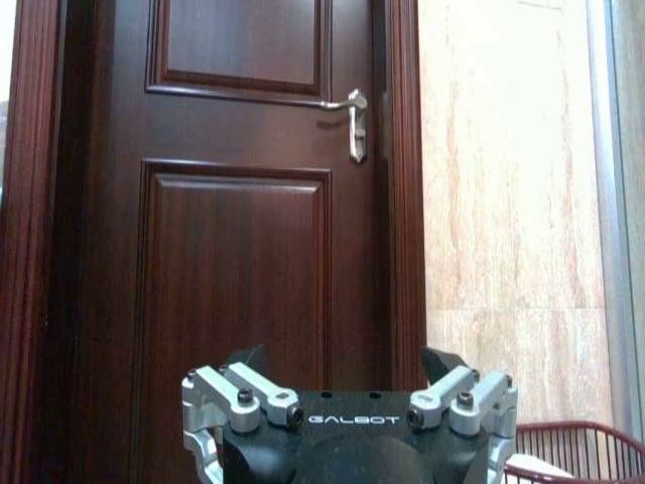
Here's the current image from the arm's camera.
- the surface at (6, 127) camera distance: 61.2 centimetres
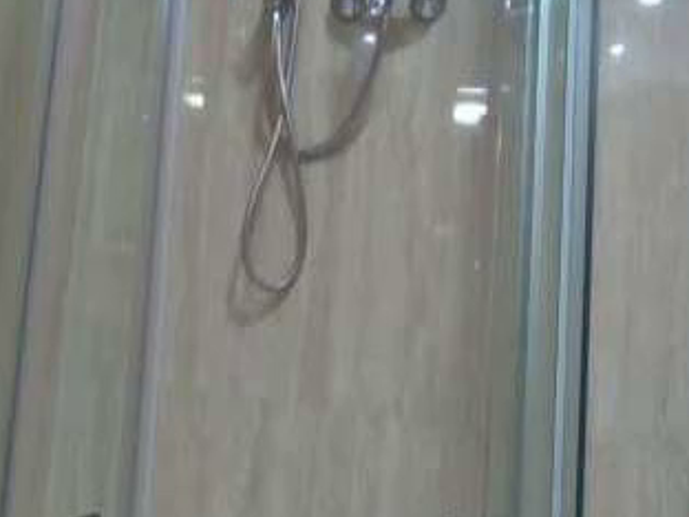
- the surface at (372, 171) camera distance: 138.1 centimetres
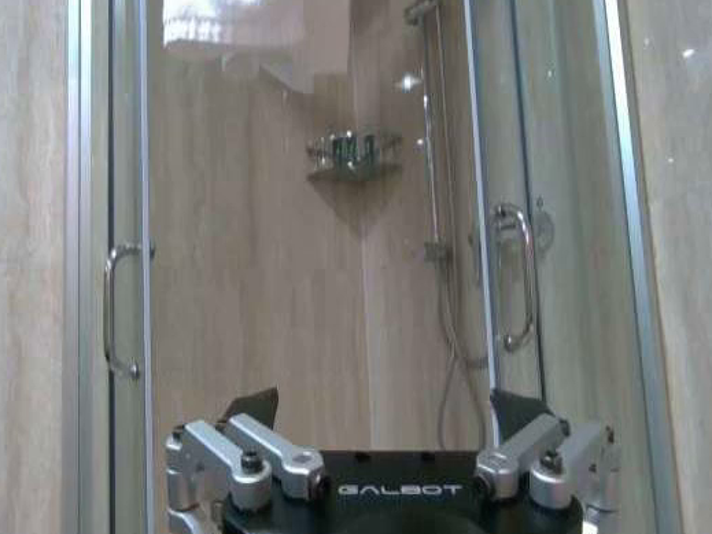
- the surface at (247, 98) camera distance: 115.5 centimetres
